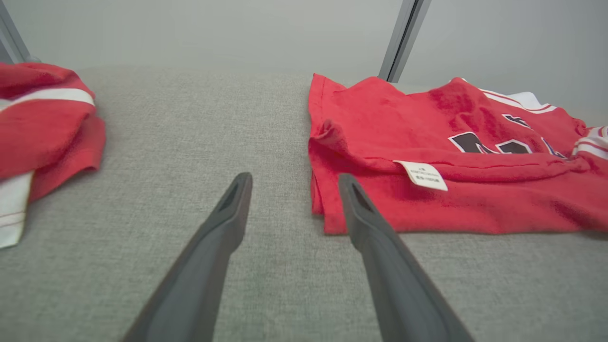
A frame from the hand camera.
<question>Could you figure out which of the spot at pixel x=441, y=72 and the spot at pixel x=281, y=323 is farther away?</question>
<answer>the spot at pixel x=441, y=72</answer>
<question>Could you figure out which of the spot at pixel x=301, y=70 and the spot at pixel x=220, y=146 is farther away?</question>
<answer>the spot at pixel x=301, y=70</answer>
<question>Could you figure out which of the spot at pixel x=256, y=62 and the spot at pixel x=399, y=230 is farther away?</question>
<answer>the spot at pixel x=256, y=62</answer>
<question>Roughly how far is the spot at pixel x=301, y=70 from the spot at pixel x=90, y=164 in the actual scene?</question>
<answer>approx. 56.0 cm</answer>
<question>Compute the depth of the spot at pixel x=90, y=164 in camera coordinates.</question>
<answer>approx. 15.3 cm</answer>
